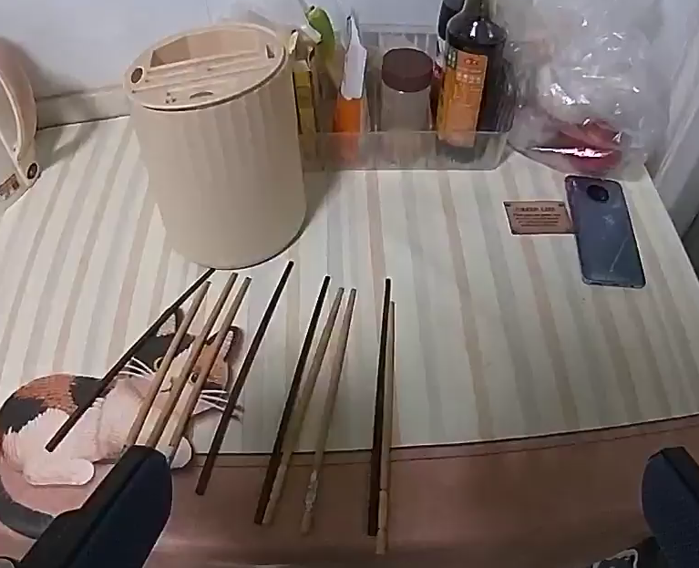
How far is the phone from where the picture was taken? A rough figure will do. Around 57 centimeters.
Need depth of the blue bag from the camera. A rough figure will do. This photo doesn't show any blue bag.
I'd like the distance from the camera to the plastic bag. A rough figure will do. 52 centimeters from the camera.
